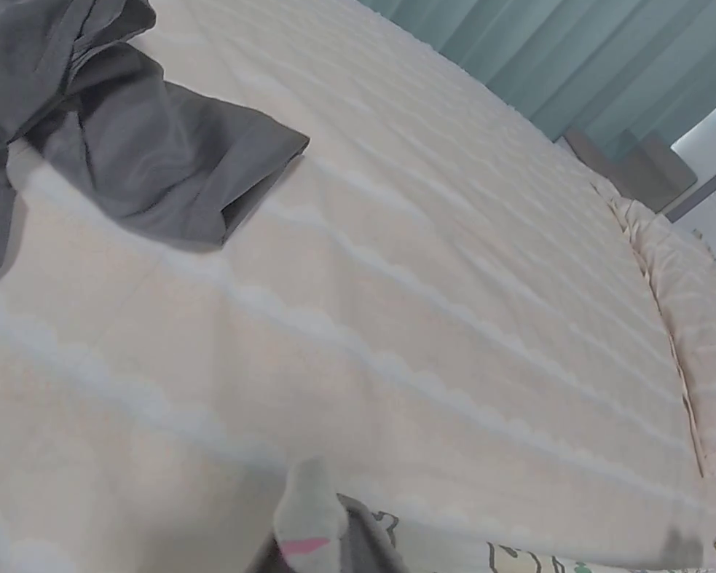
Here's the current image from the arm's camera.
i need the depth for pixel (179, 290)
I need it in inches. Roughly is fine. Somewhere near 7 in.
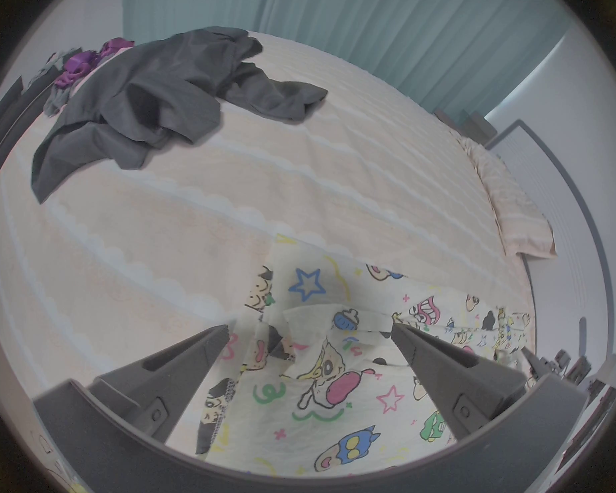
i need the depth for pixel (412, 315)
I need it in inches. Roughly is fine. Somewhere near 6 in.
